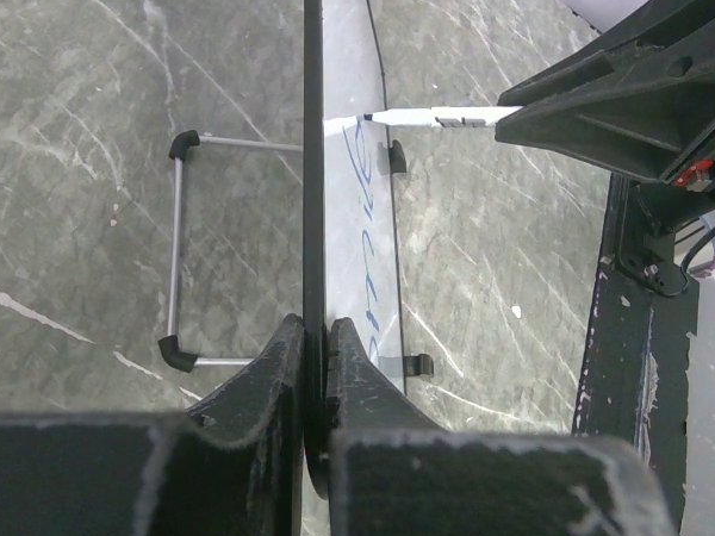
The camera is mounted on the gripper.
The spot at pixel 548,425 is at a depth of 394 millimeters.
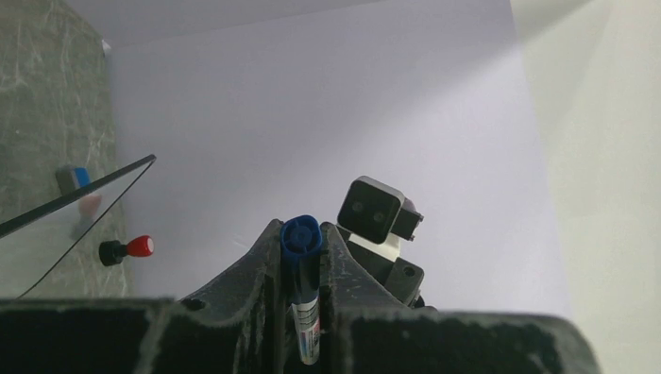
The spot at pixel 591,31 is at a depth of 973 millimeters.
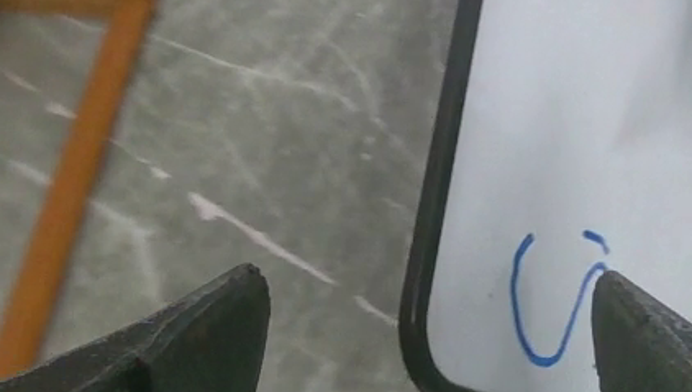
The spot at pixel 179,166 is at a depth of 421 millimeters.
